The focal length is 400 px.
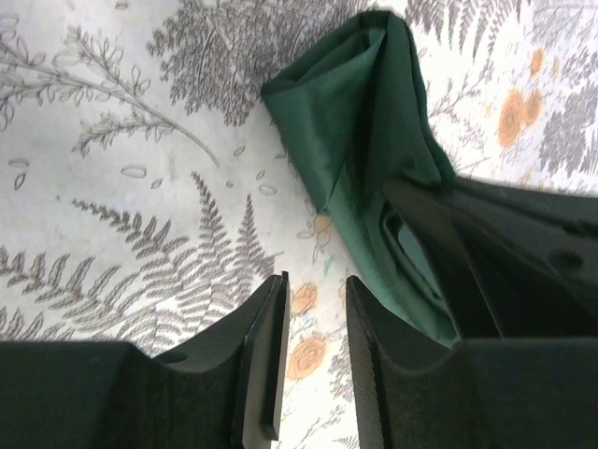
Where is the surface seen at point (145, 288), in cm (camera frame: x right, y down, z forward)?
(-6.0, 2.5, 16.2)

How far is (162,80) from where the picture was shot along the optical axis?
14.5 cm

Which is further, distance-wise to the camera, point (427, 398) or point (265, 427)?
point (265, 427)

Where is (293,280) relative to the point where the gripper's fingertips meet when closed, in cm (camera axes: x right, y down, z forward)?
(-0.8, 0.9, 6.3)

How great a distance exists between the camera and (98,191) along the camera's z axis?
14.2 cm

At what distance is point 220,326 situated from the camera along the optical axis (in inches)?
3.69

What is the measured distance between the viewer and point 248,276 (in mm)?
192

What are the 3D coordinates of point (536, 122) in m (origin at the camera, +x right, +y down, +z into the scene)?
(0.219, -0.094, 0.357)

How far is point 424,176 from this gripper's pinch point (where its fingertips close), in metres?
0.059

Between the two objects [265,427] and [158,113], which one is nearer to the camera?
[265,427]

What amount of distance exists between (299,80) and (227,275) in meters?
0.091

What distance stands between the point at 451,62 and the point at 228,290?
19.7cm

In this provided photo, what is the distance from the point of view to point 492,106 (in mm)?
299

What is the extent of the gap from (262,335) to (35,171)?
0.094 m

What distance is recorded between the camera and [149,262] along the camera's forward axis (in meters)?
0.160

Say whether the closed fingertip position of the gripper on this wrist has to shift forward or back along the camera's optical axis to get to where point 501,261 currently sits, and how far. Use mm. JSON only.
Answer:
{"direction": "back", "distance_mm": 18}

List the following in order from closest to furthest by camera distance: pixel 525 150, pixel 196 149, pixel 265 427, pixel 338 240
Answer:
pixel 265 427
pixel 196 149
pixel 338 240
pixel 525 150

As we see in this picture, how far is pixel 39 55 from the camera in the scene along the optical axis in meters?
0.123

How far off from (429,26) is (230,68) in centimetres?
13.5

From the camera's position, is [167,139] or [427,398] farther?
[167,139]

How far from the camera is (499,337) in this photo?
0.142 m

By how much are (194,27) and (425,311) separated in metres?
0.196

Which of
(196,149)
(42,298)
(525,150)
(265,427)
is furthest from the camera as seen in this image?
(525,150)

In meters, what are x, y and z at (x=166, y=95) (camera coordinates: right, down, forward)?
(-0.048, -0.046, 0.148)

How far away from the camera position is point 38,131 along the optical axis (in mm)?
127

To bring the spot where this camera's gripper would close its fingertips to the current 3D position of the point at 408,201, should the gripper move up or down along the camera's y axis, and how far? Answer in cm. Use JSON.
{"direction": "up", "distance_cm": 3.0}
